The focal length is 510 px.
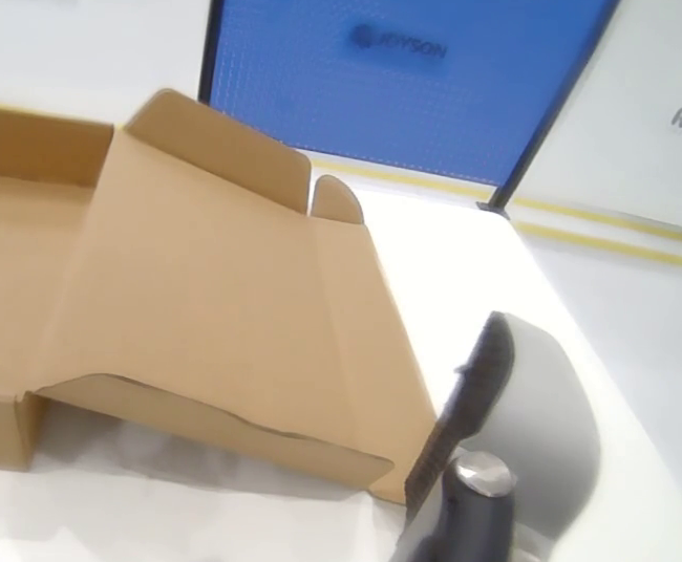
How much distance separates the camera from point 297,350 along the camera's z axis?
349 mm

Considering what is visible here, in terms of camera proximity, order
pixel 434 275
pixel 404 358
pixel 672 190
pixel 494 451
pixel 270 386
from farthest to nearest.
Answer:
1. pixel 672 190
2. pixel 434 275
3. pixel 404 358
4. pixel 270 386
5. pixel 494 451

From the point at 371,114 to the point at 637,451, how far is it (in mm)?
2214

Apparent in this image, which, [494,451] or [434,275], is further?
[434,275]

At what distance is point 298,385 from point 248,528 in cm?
9.4

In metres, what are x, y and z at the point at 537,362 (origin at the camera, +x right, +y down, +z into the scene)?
(0.032, 0.014, 0.092)

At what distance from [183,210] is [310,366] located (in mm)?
168

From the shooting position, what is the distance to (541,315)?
541 millimetres

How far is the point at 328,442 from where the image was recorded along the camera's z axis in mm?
250

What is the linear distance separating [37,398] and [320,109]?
231.3cm

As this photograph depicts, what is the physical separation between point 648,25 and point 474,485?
2.910m

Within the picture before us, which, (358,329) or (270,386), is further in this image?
(358,329)

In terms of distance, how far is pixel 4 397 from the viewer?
0.206 metres

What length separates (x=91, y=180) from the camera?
46.4cm

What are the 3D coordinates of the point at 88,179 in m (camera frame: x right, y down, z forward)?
(-0.245, -0.102, 0.463)

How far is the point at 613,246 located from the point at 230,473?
3.100m

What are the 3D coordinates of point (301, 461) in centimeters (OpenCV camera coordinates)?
(-2.0, 9.4, 25.8)

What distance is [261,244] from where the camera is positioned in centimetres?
43.3

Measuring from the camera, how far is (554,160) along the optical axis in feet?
9.252

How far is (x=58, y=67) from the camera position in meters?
2.069

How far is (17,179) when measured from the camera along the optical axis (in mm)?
444

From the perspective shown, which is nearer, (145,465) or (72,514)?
(72,514)

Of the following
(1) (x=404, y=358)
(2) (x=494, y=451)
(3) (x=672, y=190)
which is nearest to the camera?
(2) (x=494, y=451)
